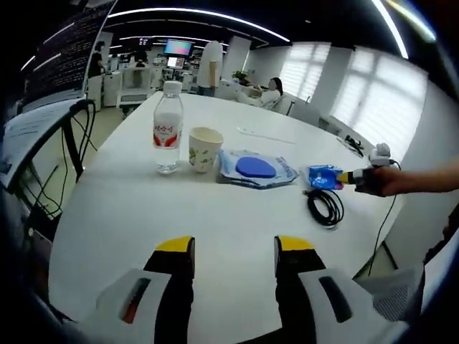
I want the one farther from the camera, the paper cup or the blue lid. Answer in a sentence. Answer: The blue lid sits farther back.
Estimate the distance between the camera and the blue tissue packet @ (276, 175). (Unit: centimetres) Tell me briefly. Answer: Roughly 38.7 cm.
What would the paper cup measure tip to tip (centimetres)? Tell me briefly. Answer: About 9.1 cm.
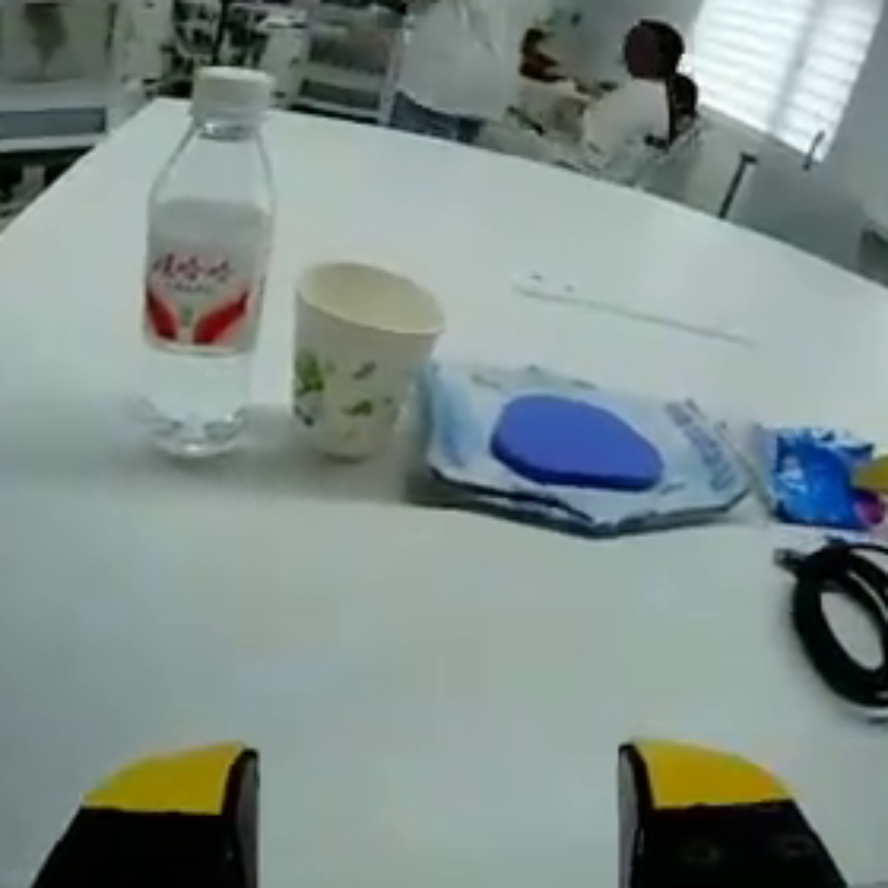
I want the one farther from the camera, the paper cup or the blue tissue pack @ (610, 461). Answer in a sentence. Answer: The blue tissue pack sits farther back.
